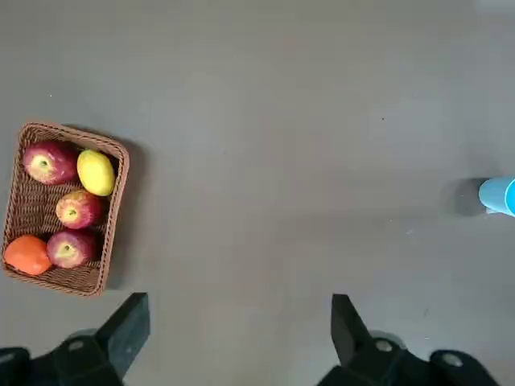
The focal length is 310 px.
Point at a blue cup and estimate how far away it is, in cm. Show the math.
Location: (496, 190)
Opposite edges: (496, 178), (496, 211)
Size in the image = 211 − 178 = 33 px
Real size ≈ 6.2 cm
Depth = focal length × real size ÷ size in the image = 310 × 6.2 ÷ 33 = 58.2 cm
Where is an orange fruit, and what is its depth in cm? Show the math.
Location: (26, 253)
Opposite edges: (22, 270), (38, 238)
Size in the image = √((38 − 22)² + (270 − 238)²) = 36 px
Real size ≈ 6.2 cm
Depth = focal length × real size ÷ size in the image = 310 × 6.2 ÷ 36 = 53.4 cm
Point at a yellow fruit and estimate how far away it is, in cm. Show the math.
Location: (95, 170)
Opposite edges: (96, 152), (96, 195)
Size in the image = 195 − 152 = 43 px
Real size ≈ 7.7 cm
Depth = focal length × real size ÷ size in the image = 310 × 7.7 ÷ 43 = 55.5 cm
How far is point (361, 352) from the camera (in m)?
0.094
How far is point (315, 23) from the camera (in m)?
0.561
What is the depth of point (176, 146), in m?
0.596
